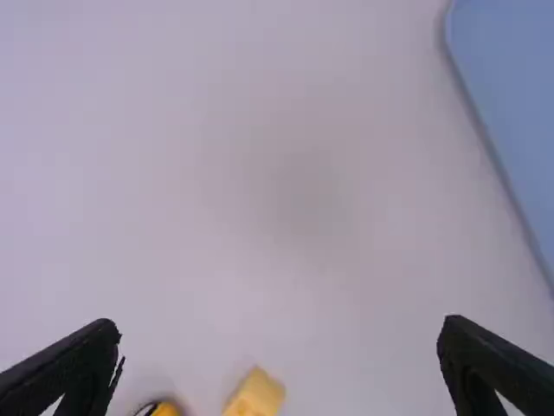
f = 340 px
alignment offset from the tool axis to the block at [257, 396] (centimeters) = left: 2, down: 18
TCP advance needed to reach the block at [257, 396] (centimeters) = 11
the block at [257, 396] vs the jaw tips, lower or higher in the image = lower
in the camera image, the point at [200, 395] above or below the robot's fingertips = below
